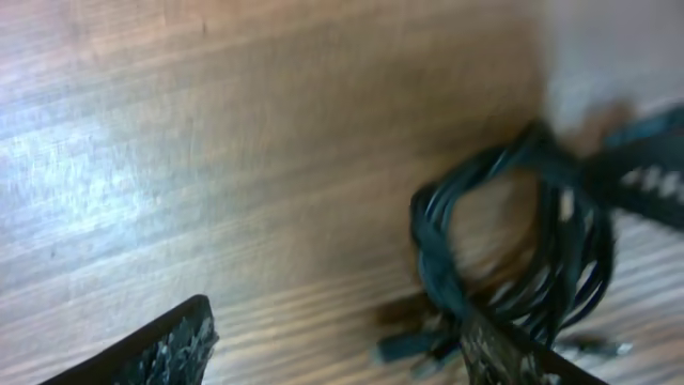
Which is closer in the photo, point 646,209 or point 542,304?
point 646,209

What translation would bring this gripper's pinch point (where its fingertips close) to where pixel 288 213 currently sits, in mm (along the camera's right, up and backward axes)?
(-26, 24, -77)

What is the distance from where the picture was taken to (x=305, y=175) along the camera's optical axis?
0.565ft

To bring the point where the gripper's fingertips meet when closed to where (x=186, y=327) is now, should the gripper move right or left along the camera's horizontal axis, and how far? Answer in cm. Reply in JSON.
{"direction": "left", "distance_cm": 3.6}

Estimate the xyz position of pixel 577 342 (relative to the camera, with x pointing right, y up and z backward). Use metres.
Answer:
(0.134, -0.085, -0.196)

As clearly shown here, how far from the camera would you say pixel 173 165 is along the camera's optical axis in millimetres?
164

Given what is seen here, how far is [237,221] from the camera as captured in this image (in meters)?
0.169

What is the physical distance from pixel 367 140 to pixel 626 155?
10.5 cm

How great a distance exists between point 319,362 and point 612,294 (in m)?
0.171

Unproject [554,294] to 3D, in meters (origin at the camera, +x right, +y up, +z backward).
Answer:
(0.115, -0.055, -0.186)

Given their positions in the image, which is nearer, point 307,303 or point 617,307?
point 307,303

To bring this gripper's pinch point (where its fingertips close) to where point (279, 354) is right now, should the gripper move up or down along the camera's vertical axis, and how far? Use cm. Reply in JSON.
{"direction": "down", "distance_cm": 4.8}

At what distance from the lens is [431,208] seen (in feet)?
0.583

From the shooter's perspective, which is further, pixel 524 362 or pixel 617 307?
pixel 617 307

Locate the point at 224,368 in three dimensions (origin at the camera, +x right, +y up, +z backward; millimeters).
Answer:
(-59, -87, -172)

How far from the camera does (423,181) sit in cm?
18.0

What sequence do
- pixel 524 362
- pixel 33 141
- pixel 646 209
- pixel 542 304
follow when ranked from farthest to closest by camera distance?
pixel 542 304
pixel 33 141
pixel 646 209
pixel 524 362

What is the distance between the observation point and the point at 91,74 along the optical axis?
0.158m

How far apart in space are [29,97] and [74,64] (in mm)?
25

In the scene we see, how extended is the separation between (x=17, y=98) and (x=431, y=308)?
22.2 centimetres

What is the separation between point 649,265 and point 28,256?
326 mm

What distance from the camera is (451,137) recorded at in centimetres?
18.1

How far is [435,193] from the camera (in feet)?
0.585

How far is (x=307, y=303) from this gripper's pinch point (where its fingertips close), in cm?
8.5

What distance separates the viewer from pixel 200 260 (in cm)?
16.8

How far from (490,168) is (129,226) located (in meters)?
0.181

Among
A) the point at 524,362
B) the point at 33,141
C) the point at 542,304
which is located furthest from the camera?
the point at 542,304
